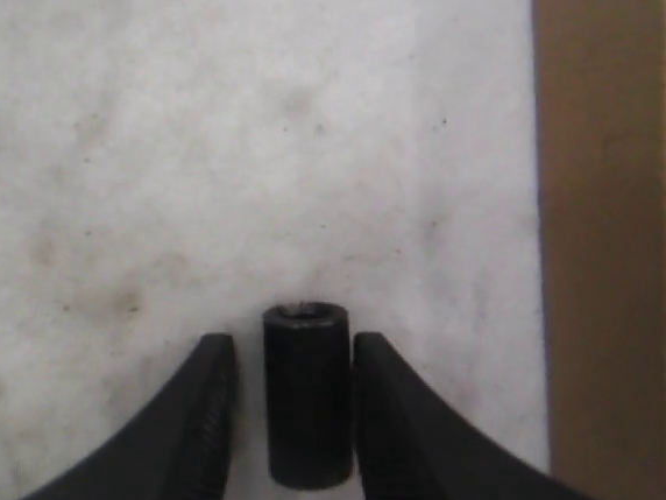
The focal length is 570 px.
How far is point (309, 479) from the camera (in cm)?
10.9
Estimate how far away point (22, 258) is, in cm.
11.4
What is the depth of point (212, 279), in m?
0.121
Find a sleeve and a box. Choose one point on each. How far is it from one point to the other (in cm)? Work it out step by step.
Sleeve: at (307, 394), depth ≈ 10.8 cm
Box: at (602, 196), depth ≈ 11.1 cm
Gap in the image plane ≈ 6.8 cm
Depth gap = 11.1 − 10.8 = 0.3 cm
Total distance = √(gap in the image plane² + depth gap²) = √(6.8² + 0.3²) = 6.8 cm
